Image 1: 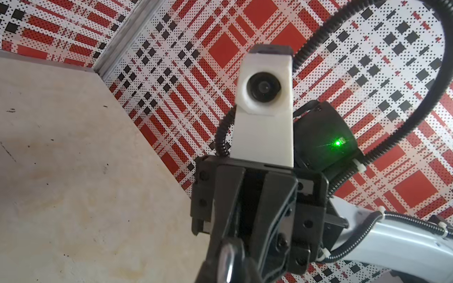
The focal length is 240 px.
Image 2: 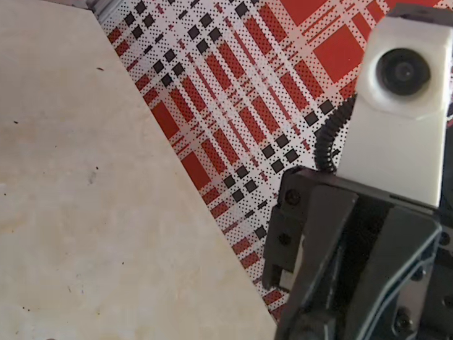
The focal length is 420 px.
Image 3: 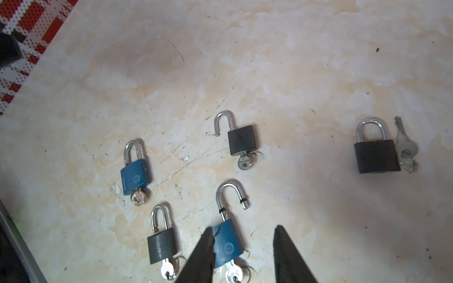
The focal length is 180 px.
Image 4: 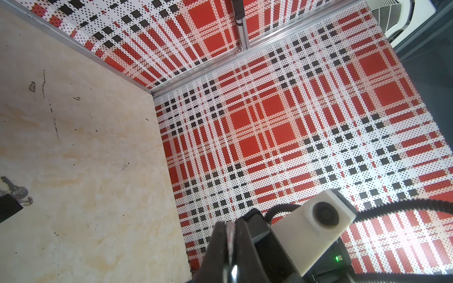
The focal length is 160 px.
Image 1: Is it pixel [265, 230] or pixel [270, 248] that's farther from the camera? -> pixel [270, 248]
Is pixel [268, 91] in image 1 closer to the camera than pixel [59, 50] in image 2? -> Yes
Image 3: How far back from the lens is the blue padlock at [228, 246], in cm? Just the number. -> 19.0
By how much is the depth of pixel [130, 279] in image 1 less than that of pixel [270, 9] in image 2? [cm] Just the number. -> 30.5
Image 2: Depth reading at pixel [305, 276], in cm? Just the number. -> 14.8
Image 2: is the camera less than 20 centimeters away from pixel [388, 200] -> Yes
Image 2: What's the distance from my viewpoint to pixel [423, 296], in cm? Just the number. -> 17.2
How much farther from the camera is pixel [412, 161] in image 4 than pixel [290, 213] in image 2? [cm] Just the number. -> 31.8
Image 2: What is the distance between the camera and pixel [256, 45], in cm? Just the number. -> 74.1
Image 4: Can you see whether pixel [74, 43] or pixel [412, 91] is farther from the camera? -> pixel [412, 91]
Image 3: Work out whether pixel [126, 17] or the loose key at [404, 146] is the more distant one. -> pixel [126, 17]
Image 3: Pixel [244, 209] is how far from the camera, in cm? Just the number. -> 20.1
